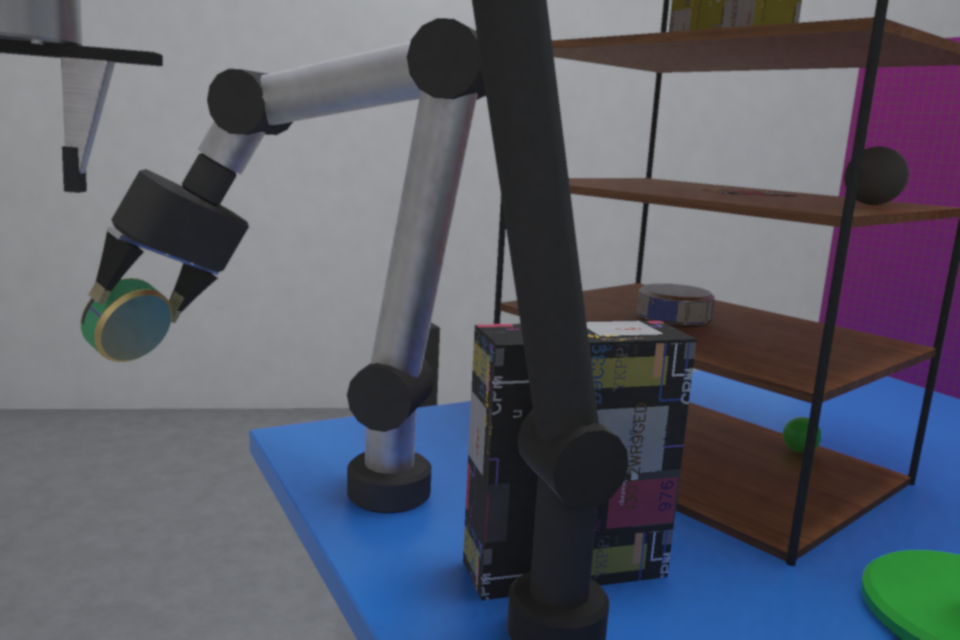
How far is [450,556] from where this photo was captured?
66.7 centimetres

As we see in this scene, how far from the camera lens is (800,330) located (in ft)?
2.86

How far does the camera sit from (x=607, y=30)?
3341 millimetres

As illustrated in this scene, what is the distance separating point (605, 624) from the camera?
54.8cm

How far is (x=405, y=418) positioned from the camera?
2.328 ft

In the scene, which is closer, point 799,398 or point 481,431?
point 481,431

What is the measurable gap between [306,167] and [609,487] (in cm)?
300.1

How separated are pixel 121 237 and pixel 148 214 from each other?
3.4cm

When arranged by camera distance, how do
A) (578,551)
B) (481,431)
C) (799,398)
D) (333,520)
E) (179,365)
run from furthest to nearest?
(179,365)
(333,520)
(799,398)
(481,431)
(578,551)

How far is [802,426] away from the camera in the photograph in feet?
2.93

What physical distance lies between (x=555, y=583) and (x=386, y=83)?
437mm

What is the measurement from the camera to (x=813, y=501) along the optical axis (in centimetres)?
78.7

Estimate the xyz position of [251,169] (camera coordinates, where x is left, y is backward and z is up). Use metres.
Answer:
(0.970, -3.266, 0.639)

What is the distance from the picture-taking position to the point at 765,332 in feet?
2.80

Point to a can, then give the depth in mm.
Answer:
[127, 321], 778 mm

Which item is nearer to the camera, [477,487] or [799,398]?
[477,487]

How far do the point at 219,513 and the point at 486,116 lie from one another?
76.52 inches

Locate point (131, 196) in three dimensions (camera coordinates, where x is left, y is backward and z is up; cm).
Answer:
(33.5, -74.0, 11.9)
